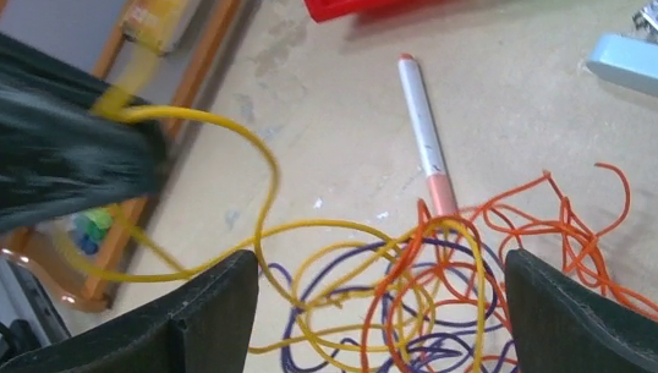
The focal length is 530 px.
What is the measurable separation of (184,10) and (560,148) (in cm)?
36.9

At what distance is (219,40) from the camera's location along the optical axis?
1.544 ft

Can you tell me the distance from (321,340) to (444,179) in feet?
0.41

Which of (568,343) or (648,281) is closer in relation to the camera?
(568,343)

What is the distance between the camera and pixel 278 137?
1.354 feet

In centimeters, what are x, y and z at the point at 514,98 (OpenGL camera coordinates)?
(10.7, 5.1, -29.7)

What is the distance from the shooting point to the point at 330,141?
0.38 metres

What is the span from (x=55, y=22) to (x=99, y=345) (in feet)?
2.03

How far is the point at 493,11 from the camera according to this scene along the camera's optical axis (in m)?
0.33

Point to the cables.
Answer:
[432, 319]

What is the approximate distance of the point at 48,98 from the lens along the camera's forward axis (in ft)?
0.32

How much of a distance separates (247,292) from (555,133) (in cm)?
20.5

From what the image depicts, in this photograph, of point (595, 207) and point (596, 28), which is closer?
point (595, 207)

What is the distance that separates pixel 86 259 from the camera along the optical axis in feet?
1.56

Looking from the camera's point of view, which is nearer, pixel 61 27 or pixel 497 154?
pixel 497 154

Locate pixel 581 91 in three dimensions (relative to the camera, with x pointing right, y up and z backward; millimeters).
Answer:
(135, 51, -273)

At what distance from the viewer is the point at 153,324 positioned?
3.69 inches

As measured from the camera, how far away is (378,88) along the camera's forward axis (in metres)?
0.36
